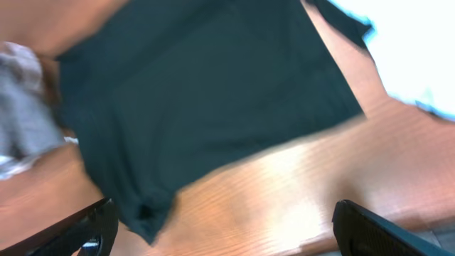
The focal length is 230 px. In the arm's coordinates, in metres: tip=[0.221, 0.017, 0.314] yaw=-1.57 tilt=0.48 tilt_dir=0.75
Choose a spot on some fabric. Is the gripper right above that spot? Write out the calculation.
Fabric: at (408, 40)
Spot straight below the gripper: (289, 132)
Error right in the image ≈ 0.160 m
Error up in the image ≈ 0.141 m
Image right, in the arm's axes = (cos(yaw), sin(yaw)) = (cos(-1.57), sin(-1.57)) = (0.001, -1.000)
Image up, in the arm's axes = (-sin(yaw), cos(yaw)) = (1.000, 0.001)
Move = error right × image right + error up × image up = 0.160 × (0.001, -1.000) + 0.141 × (1.000, 0.001) = (0.141, -0.160) m
New position = tip + move = (0.221, 0.017) + (0.141, -0.160) = (0.362, -0.143) m
Distance to move = √(0.141² + (-0.160)²) = 0.213 m
Lined up (within 0.02 m)? 0.213 ≥ 0.02, so no
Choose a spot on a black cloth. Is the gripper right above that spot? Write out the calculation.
Black cloth: at (202, 80)
Spot straight below the gripper: (289, 132)
Error right in the image ≈ -0.172 m
Error up in the image ≈ 0.097 m
Image right, in the arm's axes = (cos(yaw), sin(yaw)) = (cos(-1.57), sin(-1.57)) = (0.001, -1.000)
Image up, in the arm's axes = (-sin(yaw), cos(yaw)) = (1.000, 0.001)
Move = error right × image right + error up × image up = -0.172 × (0.001, -1.000) + 0.097 × (1.000, 0.001) = (0.097, 0.172) m
New position = tip + move = (0.221, 0.017) + (0.097, 0.172) = (0.318, 0.189) m
Distance to move = √(0.097² + 0.172²) = 0.197 m
Lined up (within 0.02 m)? 0.197 ≥ 0.02, so no
